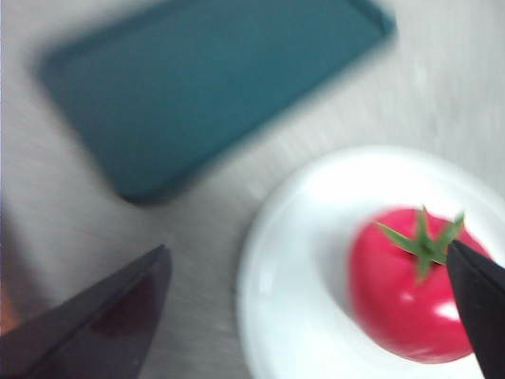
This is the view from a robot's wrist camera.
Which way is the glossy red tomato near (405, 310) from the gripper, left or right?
right
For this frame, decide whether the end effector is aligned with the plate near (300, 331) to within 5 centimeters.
no
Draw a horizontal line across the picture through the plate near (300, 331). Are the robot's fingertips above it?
yes
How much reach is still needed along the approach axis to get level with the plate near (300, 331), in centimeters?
approx. 9.4 centimeters
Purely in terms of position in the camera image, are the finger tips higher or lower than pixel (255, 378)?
higher
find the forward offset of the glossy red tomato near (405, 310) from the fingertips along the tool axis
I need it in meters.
approx. 0.065 meters
